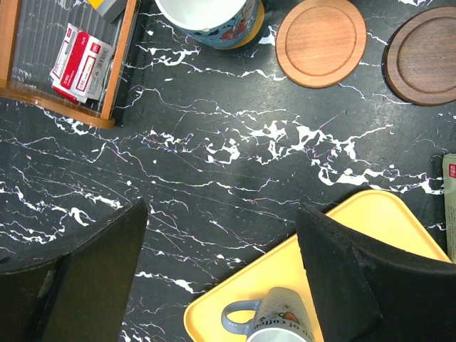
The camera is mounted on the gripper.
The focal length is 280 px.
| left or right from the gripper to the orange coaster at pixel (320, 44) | right |
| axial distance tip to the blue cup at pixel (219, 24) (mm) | 139 |
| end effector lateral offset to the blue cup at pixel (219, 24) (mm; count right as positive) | -2 |
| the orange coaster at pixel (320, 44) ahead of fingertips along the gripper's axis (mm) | 204 |
